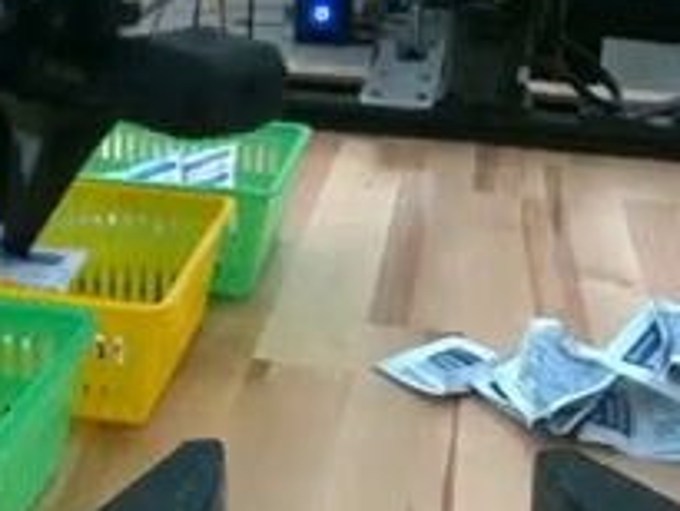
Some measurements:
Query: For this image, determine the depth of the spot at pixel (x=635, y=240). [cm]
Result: 60.5
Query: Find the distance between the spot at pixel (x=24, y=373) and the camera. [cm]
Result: 36.8
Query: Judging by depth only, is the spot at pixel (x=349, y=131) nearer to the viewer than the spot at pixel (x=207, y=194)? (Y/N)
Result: N
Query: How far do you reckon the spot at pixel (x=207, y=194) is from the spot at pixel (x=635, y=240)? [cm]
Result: 25.9
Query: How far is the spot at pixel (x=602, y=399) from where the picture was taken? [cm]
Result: 42.1
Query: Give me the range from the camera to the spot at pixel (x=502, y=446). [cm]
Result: 40.3
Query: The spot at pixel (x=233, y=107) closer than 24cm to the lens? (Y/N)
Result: N
